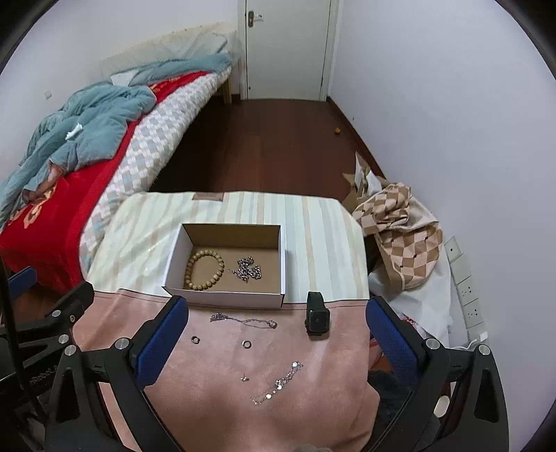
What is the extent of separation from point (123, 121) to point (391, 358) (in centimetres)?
95.0

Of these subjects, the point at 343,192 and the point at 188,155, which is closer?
the point at 343,192

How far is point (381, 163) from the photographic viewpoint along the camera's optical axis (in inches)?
46.80

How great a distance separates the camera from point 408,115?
81.0 cm

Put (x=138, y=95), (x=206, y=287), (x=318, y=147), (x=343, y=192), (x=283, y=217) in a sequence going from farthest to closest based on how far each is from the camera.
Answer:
(x=318, y=147) → (x=343, y=192) → (x=138, y=95) → (x=283, y=217) → (x=206, y=287)

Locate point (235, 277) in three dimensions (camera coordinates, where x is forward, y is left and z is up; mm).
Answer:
(375, 74, -74)

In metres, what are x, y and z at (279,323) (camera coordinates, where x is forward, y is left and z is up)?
(0.332, -0.006, -0.142)

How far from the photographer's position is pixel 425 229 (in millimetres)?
667

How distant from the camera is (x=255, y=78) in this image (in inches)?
70.83

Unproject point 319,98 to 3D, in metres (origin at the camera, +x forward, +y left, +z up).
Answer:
(2.027, -0.490, 1.548)

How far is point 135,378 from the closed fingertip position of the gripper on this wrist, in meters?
0.095

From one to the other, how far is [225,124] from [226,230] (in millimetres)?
1617

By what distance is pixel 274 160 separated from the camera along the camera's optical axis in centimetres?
133.8

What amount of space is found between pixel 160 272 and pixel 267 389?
0.286 meters

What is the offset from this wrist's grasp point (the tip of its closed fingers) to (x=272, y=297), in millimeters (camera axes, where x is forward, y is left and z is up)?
(168, 7, -50)

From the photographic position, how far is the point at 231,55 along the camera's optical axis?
1437 mm

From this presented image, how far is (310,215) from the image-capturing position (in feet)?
1.498

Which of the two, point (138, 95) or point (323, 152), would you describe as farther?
point (323, 152)

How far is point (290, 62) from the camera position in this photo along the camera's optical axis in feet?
5.410

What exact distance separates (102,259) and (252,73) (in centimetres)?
222.2

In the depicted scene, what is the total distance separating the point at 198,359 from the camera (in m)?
0.288

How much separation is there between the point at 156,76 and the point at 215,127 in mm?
763

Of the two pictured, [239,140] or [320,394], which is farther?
[239,140]

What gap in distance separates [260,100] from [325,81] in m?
0.743

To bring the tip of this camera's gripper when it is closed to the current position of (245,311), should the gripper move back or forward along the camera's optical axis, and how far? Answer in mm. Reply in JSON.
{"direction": "forward", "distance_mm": 213}

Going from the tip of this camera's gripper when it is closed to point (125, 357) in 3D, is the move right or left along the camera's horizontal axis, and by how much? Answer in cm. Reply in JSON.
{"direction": "left", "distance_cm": 5.7}

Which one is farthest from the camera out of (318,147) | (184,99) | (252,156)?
(318,147)
